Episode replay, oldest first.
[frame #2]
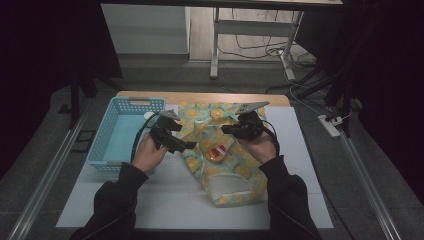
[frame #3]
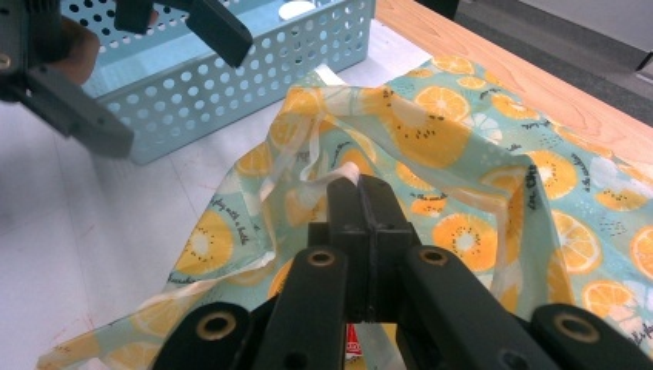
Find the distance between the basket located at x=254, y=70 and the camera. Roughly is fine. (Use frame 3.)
Roughly 306mm.
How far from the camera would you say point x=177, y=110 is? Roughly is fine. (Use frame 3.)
Roughly 289mm.
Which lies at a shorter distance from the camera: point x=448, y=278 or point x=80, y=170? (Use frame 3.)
Point x=448, y=278.
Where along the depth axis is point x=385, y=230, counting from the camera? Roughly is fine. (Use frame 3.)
Roughly 79mm.
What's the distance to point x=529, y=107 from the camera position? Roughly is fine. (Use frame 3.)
Roughly 315mm.
